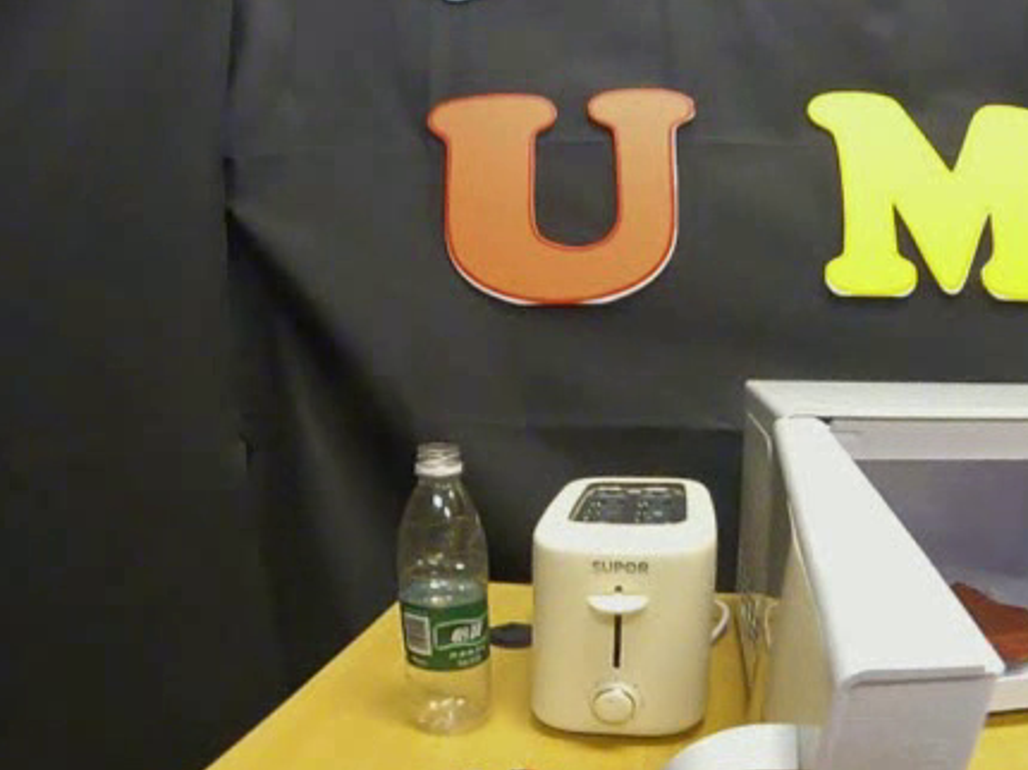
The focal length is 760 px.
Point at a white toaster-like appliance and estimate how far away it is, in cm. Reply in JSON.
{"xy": [627, 532], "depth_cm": 47.6}
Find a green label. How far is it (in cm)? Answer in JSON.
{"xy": [445, 639], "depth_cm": 47.1}
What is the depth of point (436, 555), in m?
0.468
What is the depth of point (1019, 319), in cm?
74.2
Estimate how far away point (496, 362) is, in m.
0.838
